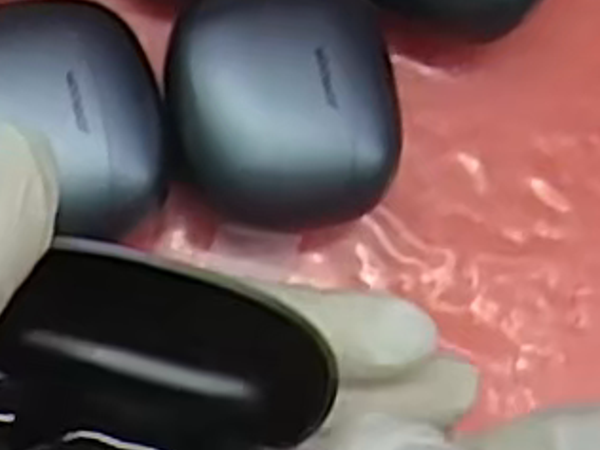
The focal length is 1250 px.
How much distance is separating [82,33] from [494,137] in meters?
0.10

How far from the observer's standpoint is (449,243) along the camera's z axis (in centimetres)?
29.8

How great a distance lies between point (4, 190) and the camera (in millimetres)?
174

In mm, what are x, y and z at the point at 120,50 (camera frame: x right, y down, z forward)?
(-39, -38, 270)

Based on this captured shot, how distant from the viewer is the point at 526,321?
297mm

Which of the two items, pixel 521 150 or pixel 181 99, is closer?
pixel 181 99

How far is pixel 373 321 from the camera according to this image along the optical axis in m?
0.21

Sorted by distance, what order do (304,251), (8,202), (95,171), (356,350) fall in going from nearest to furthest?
1. (8,202)
2. (356,350)
3. (95,171)
4. (304,251)

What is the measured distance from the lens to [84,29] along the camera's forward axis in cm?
26.6

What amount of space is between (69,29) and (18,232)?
0.331 feet

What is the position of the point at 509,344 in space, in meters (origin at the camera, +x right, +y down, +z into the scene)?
(0.048, 0.028, 0.294)

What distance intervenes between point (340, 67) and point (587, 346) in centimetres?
8.9

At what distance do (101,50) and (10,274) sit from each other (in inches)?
3.95

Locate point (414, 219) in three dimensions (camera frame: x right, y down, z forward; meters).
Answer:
(0.027, -0.001, 0.298)

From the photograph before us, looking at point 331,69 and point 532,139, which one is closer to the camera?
point 331,69

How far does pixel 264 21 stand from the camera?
0.892ft

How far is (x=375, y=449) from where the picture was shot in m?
0.18

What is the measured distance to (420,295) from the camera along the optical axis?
294 mm

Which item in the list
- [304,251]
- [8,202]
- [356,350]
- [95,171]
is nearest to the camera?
[8,202]

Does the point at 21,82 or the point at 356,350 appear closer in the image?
the point at 356,350

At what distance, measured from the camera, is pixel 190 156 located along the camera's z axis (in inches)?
10.62

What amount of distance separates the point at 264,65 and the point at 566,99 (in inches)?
3.26

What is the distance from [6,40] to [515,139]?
12.3 centimetres
